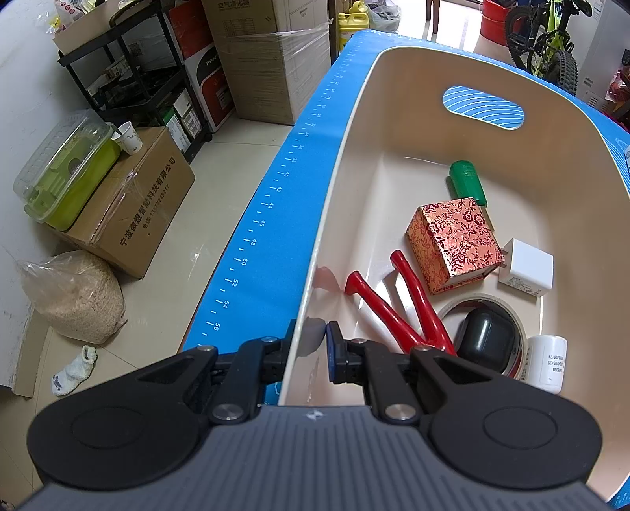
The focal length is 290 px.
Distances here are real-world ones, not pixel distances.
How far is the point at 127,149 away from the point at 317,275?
799 millimetres

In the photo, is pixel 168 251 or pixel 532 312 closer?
pixel 532 312

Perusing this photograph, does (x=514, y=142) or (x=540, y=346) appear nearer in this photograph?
(x=540, y=346)

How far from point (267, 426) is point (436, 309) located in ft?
0.599

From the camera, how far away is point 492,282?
0.702 feet

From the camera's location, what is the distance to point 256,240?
24.9 centimetres

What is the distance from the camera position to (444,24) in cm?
148.6

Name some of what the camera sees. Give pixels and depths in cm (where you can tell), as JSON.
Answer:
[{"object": "cream bin", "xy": [354, 165]}, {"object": "tape roll", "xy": [508, 311], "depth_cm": 18.2}, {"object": "white charger", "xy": [528, 269], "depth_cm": 19.1}, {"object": "floral red box", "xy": [457, 246], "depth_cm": 18.9}, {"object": "white bottle", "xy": [547, 364], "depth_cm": 14.5}, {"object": "green cylinder", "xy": [469, 185], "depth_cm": 23.4}]

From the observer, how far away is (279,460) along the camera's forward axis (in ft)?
0.147

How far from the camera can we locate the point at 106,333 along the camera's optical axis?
2.124ft

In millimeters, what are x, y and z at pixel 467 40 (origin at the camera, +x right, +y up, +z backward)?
(1009, 1457, -1382)

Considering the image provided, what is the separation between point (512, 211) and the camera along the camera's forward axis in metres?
0.243

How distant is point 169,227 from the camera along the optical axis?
82.1 centimetres

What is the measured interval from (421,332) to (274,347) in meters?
0.138

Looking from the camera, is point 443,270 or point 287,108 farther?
point 287,108

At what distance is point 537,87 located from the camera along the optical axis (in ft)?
0.548

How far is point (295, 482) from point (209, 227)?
83.9 cm

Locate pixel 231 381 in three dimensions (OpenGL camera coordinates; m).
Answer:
(-0.023, -0.033, -0.070)
